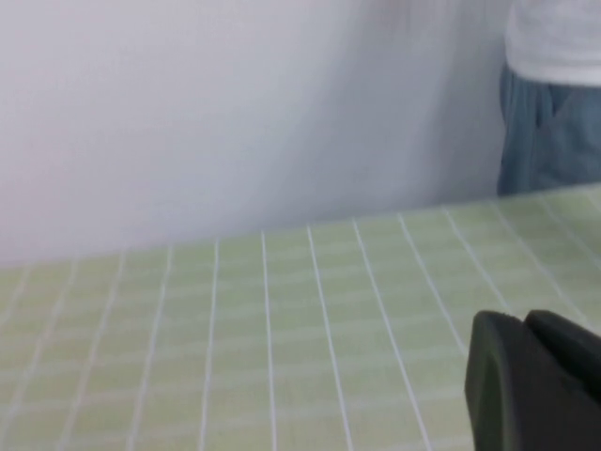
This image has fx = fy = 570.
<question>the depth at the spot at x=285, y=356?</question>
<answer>Around 44.3 centimeters</answer>
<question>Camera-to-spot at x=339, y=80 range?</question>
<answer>Around 72.6 centimeters</answer>
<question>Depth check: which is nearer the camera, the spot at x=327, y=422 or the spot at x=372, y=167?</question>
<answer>The spot at x=327, y=422</answer>
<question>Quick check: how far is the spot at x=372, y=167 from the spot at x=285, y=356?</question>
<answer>Around 42.1 centimeters</answer>
